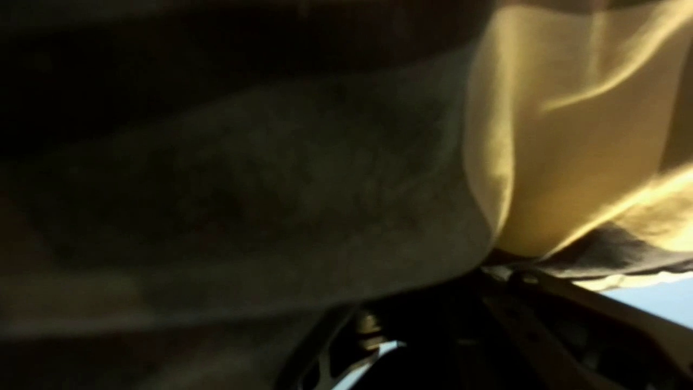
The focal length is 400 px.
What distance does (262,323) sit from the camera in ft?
0.279

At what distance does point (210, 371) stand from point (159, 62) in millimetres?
62

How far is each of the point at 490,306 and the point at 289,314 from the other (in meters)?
0.050

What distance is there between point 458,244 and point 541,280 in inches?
1.25

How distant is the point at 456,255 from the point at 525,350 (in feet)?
0.098

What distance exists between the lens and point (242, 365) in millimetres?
85

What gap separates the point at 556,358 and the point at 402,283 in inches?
1.42

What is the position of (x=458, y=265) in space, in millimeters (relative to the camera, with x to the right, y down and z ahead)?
(29, 18, 108)

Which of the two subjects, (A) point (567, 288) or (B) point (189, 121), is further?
(A) point (567, 288)

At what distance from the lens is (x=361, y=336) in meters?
0.123

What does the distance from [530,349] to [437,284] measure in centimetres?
3.0

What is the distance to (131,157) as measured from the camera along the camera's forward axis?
3.00 inches

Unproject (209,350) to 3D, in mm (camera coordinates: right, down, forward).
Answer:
(-28, 31, 80)

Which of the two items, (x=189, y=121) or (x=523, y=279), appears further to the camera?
(x=523, y=279)

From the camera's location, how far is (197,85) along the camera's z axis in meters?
0.076

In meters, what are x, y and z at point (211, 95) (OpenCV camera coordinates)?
(-0.027, -0.020, 0.078)

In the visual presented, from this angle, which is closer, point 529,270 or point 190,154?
point 190,154

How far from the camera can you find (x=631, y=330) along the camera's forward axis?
0.097 meters

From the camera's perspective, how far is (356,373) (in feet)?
0.378

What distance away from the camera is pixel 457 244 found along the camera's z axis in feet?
0.348

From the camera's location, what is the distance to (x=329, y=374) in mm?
110
